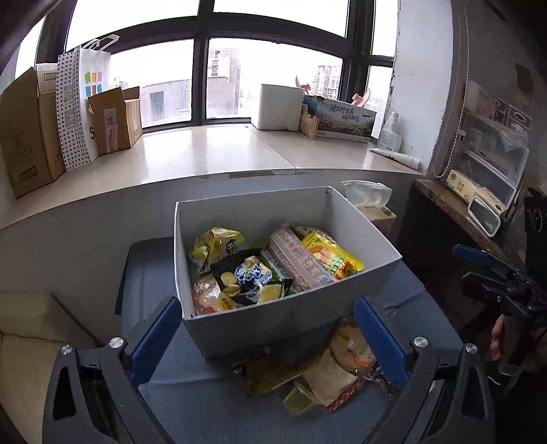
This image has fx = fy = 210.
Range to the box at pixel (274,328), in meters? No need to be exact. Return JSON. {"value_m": 0.23}
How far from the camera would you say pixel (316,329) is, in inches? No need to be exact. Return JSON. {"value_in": 12}
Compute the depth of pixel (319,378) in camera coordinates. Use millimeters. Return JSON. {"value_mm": 220}
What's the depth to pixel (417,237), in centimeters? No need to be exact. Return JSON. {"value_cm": 86}
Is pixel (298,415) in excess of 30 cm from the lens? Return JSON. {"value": false}
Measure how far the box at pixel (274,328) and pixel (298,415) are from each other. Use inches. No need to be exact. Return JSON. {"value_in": 5}
